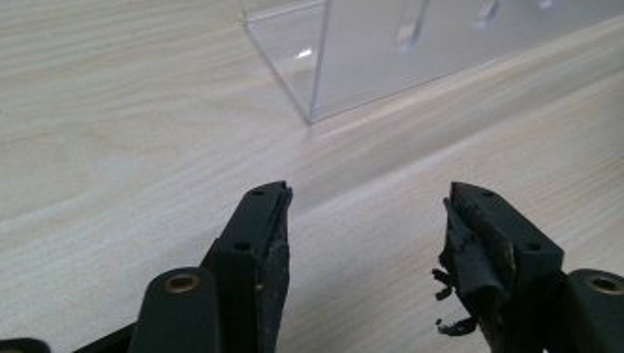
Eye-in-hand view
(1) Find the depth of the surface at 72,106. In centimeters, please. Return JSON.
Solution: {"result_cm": 16.8}
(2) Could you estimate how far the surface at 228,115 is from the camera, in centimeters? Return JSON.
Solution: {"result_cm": 17.3}
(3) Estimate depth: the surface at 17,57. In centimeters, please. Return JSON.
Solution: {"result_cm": 17.8}
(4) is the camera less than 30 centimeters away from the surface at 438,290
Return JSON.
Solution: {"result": true}
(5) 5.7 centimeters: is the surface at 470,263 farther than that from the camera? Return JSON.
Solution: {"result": true}
